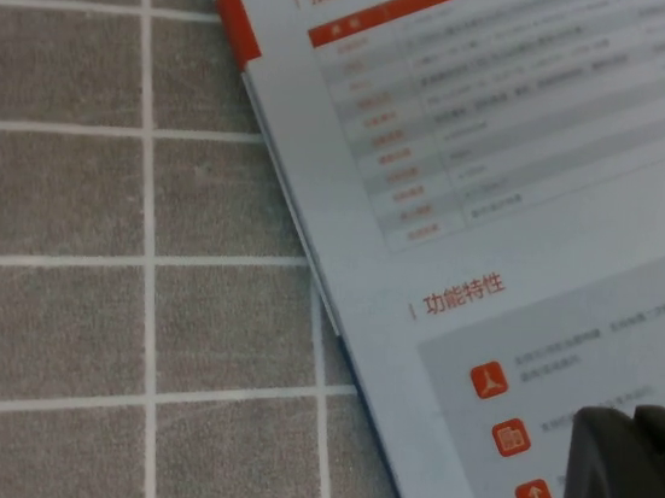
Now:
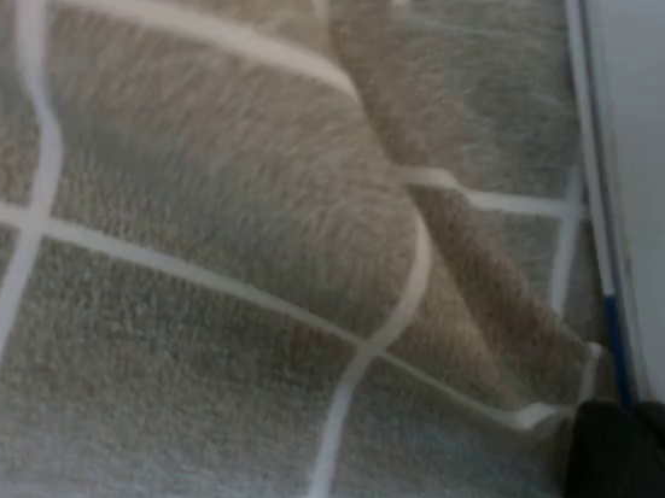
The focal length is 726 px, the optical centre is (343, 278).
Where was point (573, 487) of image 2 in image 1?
on the gripper
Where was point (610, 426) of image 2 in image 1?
on the gripper
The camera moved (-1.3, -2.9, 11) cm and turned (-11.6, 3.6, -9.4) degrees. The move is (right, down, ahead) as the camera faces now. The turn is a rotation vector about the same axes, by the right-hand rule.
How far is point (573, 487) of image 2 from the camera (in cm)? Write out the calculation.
Match in image 1: it moves with the camera, so can't triangulate
Depth ≈ 11.2 cm
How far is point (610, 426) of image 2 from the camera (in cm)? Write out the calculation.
Match in image 1: it moves with the camera, so can't triangulate
Depth ≈ 10.3 cm
